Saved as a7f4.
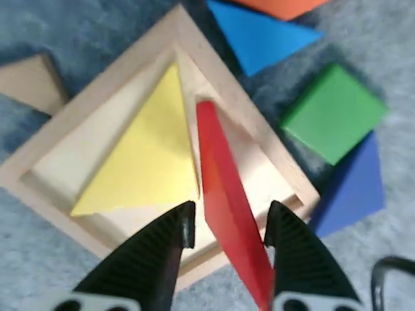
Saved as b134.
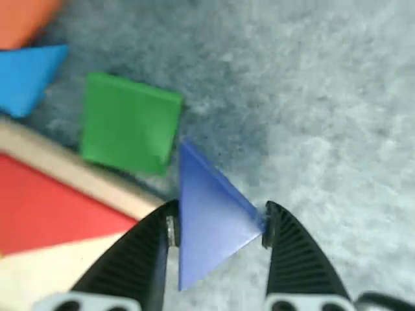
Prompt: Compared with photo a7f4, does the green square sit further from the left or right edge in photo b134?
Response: Right

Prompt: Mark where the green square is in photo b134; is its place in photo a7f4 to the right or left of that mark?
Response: Right

